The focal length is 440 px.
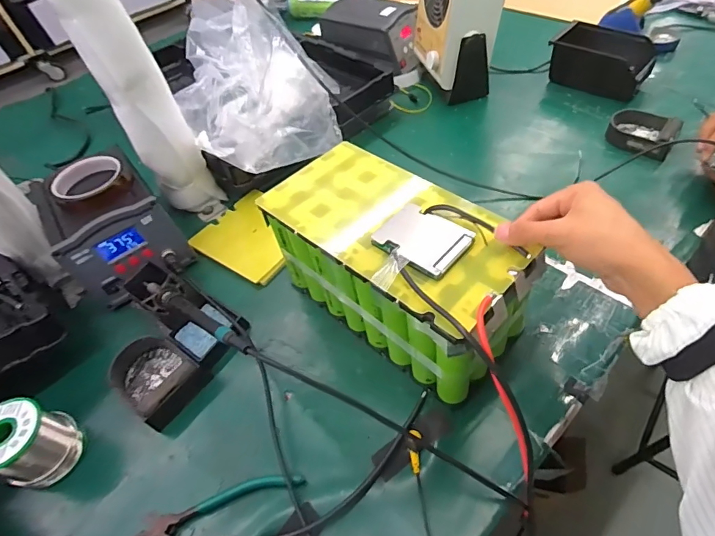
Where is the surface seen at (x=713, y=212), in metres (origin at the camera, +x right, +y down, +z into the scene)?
(0.488, -0.076, 0.558)

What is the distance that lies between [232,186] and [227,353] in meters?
0.27

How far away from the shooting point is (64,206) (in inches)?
23.43

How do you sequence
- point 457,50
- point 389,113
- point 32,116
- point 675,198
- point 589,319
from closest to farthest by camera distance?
point 589,319
point 675,198
point 457,50
point 389,113
point 32,116

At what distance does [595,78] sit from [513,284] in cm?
59.8

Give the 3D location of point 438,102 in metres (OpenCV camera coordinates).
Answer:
(0.154, -0.311, 0.822)

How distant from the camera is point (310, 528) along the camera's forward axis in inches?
15.56

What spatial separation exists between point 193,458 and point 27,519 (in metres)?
0.15

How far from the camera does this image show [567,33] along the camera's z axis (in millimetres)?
770

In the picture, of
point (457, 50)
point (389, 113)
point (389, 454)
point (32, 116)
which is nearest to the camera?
point (389, 454)

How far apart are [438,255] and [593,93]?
610mm

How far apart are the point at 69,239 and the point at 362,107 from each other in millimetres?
465

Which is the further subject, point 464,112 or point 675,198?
point 464,112

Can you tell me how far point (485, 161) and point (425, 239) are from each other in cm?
36.6

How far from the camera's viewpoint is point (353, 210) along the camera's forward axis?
46.4 cm

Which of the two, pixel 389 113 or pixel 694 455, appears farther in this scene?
pixel 389 113

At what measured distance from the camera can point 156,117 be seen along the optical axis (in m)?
0.59

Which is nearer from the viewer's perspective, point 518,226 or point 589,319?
point 518,226

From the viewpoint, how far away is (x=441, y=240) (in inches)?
15.73

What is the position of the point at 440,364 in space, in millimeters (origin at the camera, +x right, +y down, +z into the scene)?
(82, 93, 424)

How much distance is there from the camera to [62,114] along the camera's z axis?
97.4cm

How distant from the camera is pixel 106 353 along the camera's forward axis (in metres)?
0.55

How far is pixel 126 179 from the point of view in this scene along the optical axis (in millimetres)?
595
